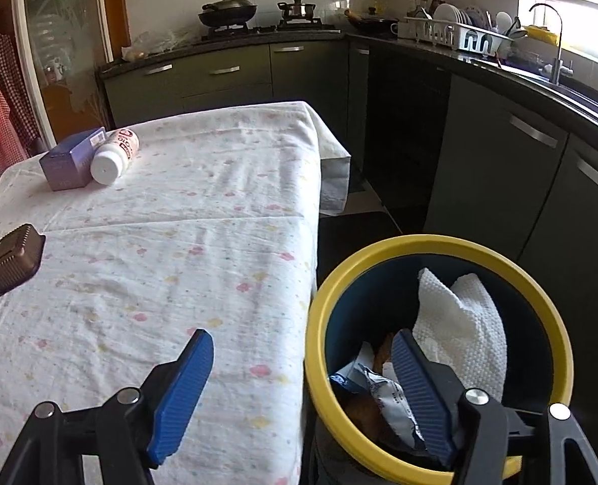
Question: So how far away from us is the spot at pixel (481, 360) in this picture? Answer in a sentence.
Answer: Looking through the camera, the spot at pixel (481, 360) is about 21 cm away.

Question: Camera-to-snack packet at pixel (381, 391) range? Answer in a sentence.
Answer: The depth at the snack packet at pixel (381, 391) is 21 cm.

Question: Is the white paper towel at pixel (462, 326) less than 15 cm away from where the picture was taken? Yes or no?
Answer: No

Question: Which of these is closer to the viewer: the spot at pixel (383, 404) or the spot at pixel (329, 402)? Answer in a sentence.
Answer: Comparing the spot at pixel (383, 404) with the spot at pixel (329, 402), the nearer to the camera is the spot at pixel (329, 402).

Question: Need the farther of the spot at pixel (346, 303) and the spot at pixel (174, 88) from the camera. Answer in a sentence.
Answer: Comparing the spot at pixel (174, 88) and the spot at pixel (346, 303), the more distant object is the spot at pixel (174, 88).

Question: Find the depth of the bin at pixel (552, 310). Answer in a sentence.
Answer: In camera coordinates, the bin at pixel (552, 310) has a depth of 21 cm.

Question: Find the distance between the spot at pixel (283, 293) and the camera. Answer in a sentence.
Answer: Measured from the camera, the spot at pixel (283, 293) is 19 cm away.

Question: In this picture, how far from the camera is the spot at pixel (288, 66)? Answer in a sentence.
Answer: The camera is separated from the spot at pixel (288, 66) by 137 cm.

